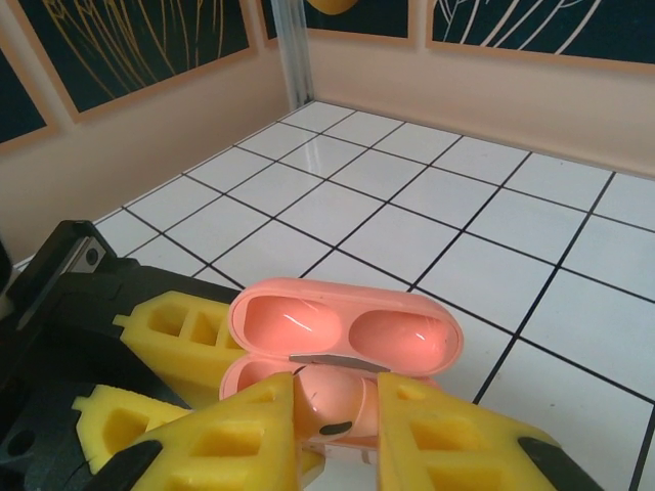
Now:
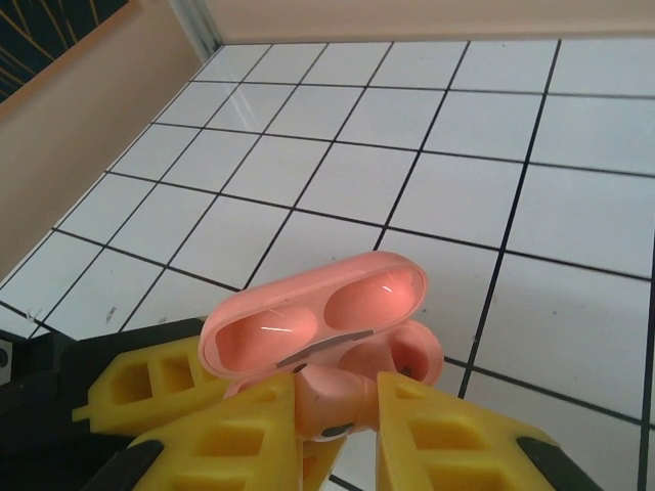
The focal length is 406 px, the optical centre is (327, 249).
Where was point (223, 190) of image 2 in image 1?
[278, 216]
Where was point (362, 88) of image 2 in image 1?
[425, 165]
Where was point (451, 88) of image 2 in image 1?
[505, 186]
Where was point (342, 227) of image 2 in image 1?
[374, 275]
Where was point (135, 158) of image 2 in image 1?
[211, 169]
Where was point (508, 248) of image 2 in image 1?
[522, 335]
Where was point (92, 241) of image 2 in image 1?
[152, 226]
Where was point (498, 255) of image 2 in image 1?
[511, 339]
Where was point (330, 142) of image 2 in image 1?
[383, 202]
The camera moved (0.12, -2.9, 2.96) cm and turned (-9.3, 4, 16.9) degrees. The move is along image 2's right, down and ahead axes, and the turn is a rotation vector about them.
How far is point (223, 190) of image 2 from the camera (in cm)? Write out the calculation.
Same point in image 1: (278, 216)
Lens distortion: small
Without the rotation = (278, 216) rotated by (9.3, -4, -16.9) degrees = (230, 169)
Disparity in y = 169 - 190 = -21 px
Pixels from centre = 169 - 249 = -80 px
Depth = (focal length · move down - pixels from centre · move ahead) / disparity = (406 · (-2.9) - (-80) · 2.96) / (-21) = (-1177.4 - (-236.8)) / (-21) = -940.6 / (-21) = 44.8 cm
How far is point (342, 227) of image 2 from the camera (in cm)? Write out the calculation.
Same point in image 1: (374, 275)
Lens distortion: small
Without the rotation = (374, 275) rotated by (9.3, -4, -16.9) degrees = (342, 199)
Disparity in y = 199 - 227 = -28 px
Pixels from centre = 199 - 249 = -50 px
Depth = (focal length · move down - pixels from centre · move ahead) / disparity = (406 · (-2.9) - (-50) · 2.96) / (-28) = (-1177.4 - (-148)) / (-28) = -1029.4 / (-28) = 36.8 cm
